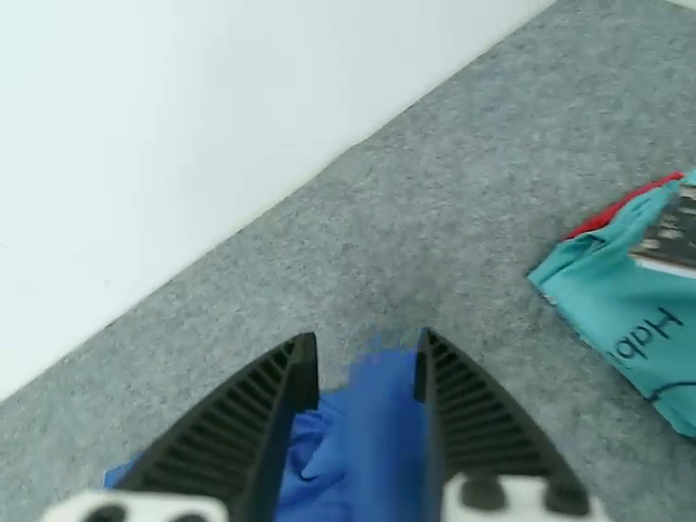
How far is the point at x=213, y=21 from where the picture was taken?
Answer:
about 14.8 in
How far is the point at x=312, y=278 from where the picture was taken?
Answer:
about 14.7 in
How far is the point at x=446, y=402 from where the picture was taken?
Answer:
about 4.0 in
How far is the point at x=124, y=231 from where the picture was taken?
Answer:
about 16.4 in
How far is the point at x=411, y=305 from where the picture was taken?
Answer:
about 14.1 in
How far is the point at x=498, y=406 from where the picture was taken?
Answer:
about 3.9 in
